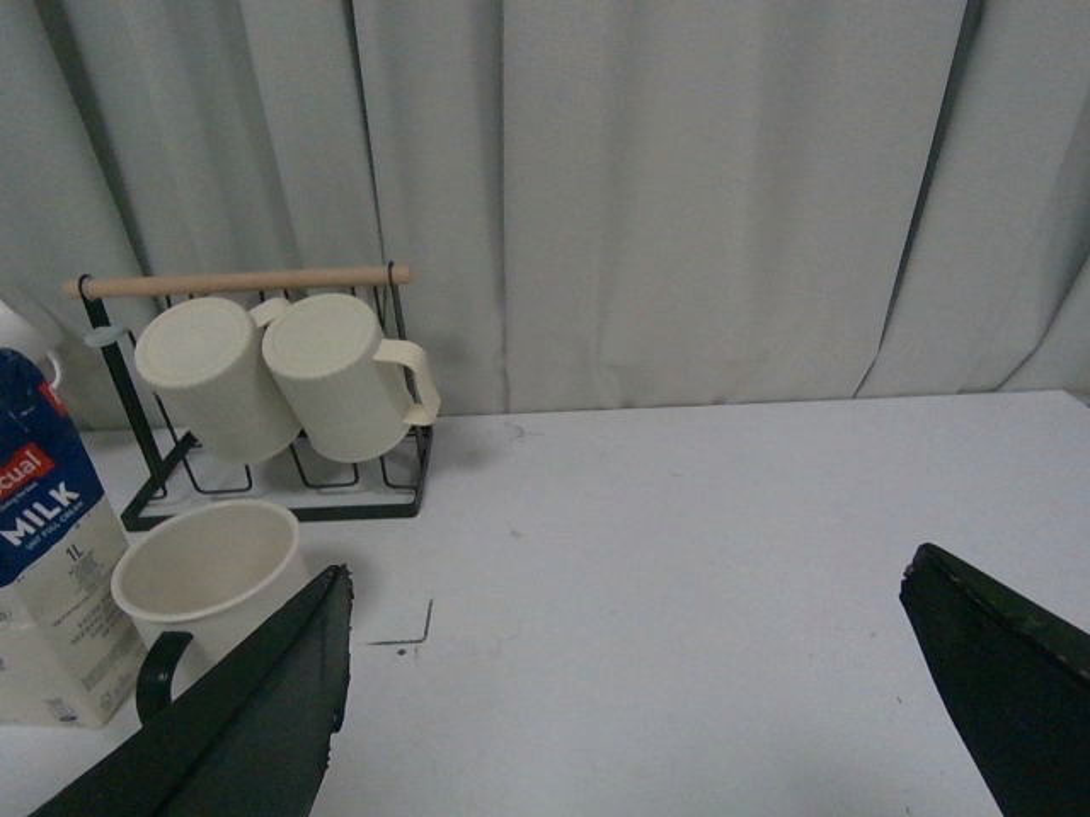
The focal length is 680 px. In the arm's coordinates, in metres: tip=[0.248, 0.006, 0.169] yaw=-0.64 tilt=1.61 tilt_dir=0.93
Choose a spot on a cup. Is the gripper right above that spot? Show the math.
Cup: pixel (213, 584)
Going straight down, the gripper lands: below the image
Offset right in the image ≈ -0.221 m
Offset up in the image ≈ 0.241 m
Image right, in the arm's axes = (cos(yaw), sin(yaw)) = (cos(-0.64), sin(-0.64)) = (0.802, -0.597)
Image up, in the arm's axes = (-sin(yaw), cos(yaw)) = (0.597, 0.802)
Move = offset right × image right + offset up × image up = -0.221 × (0.802, -0.597) + 0.241 × (0.597, 0.802) = (-0.033, 0.325) m
Target = tip + move = (0.248, 0.006) + (-0.033, 0.325) = (0.215, 0.331) m
Distance to move = √((-0.033)² + 0.325²) = 0.327 m
Lined up (within 0.02 m)? 0.327 ≥ 0.02, so no
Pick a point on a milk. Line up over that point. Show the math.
Milk: pixel (51, 564)
Going straight down, the gripper lands: below the image
Offset right in the image ≈ -0.260 m
Offset up in the image ≈ 0.183 m
Image right, in the arm's axes = (cos(yaw), sin(yaw)) = (cos(-0.64), sin(-0.64)) = (0.802, -0.597)
Image up, in the arm's axes = (-sin(yaw), cos(yaw)) = (0.597, 0.802)
Move = offset right × image right + offset up × image up = -0.260 × (0.802, -0.597) + 0.183 × (0.597, 0.802) = (-0.099, 0.302) m
Target = tip + move = (0.248, 0.006) + (-0.099, 0.302) = (0.149, 0.308) m
Distance to move = √((-0.099)² + 0.302²) = 0.318 m
Lined up to begin with (within 0.02 m)? 0.318 ≥ 0.02, so no
